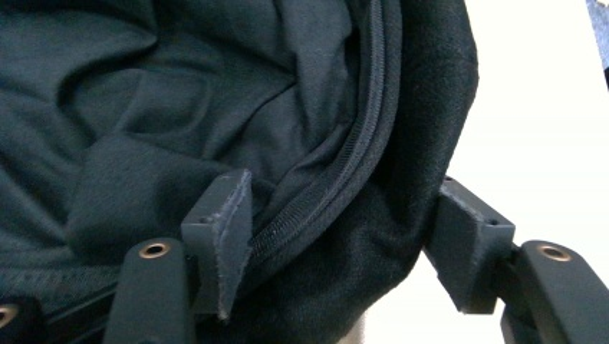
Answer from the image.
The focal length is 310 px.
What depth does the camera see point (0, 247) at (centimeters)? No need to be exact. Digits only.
11

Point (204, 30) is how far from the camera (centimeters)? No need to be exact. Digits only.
13

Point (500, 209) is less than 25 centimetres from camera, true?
Yes

